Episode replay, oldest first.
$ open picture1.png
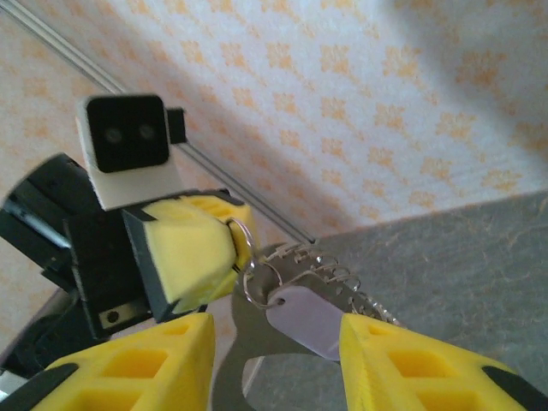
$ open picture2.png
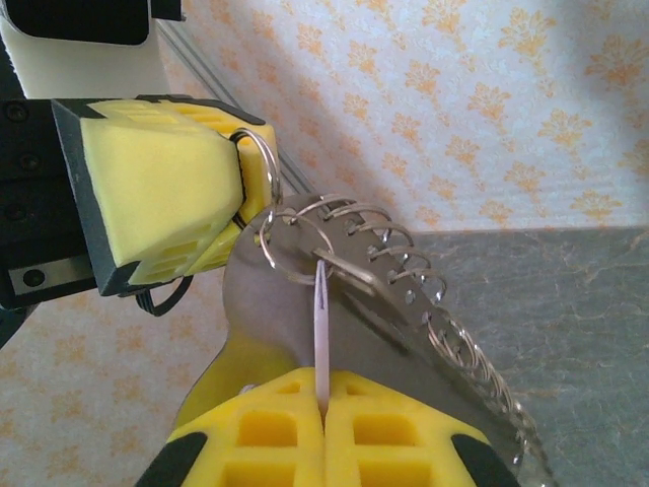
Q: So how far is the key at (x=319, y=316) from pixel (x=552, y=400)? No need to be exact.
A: about 443 mm
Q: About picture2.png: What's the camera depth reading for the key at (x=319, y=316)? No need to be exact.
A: about 76 mm
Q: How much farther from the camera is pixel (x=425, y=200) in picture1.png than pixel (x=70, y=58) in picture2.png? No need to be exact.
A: 502 mm
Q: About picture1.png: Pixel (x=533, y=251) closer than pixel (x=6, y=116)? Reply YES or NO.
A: YES
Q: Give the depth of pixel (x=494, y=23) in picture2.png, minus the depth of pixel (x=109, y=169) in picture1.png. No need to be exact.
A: 249 mm
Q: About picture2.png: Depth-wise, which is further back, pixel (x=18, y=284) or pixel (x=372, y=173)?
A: pixel (x=372, y=173)
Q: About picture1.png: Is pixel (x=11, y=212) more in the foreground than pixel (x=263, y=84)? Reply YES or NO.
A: YES
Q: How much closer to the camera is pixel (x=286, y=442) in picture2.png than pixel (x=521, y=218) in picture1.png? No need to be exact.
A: 417 mm
